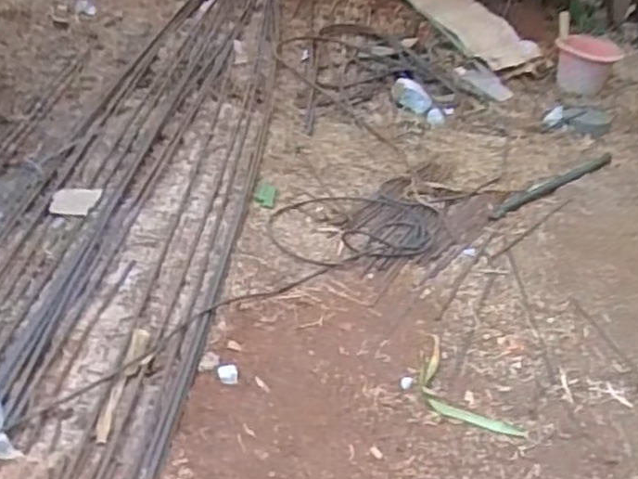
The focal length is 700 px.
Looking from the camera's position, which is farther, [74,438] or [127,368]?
[127,368]

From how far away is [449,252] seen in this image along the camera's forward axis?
160.3 centimetres

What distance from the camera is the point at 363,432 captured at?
1189mm

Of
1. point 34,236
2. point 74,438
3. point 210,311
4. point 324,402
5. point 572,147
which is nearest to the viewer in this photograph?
point 74,438

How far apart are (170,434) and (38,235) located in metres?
0.687

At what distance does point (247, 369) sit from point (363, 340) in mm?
241

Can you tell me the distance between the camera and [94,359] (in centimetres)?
127.5

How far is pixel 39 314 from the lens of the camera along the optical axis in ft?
4.514

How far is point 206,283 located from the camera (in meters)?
1.466

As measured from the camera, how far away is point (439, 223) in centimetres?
167.6

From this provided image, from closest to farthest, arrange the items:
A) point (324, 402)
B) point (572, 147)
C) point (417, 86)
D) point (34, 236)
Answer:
point (324, 402), point (34, 236), point (572, 147), point (417, 86)

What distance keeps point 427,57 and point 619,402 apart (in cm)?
146.0

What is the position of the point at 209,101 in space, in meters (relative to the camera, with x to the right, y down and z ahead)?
(-0.349, -0.439, 2.229)

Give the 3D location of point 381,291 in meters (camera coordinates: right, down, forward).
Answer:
(0.136, 0.112, 1.512)

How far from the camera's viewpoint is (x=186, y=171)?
1842mm

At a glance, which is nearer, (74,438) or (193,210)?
(74,438)

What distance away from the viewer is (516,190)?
1838 millimetres

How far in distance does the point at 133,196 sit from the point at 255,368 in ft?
2.149

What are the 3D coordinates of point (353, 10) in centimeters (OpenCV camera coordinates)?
(12.5, -82.1, 248.4)

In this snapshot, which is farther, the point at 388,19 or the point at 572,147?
the point at 388,19

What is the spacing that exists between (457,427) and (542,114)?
4.466ft

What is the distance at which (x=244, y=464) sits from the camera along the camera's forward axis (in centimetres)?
111.3

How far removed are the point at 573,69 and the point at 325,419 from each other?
170.3 cm
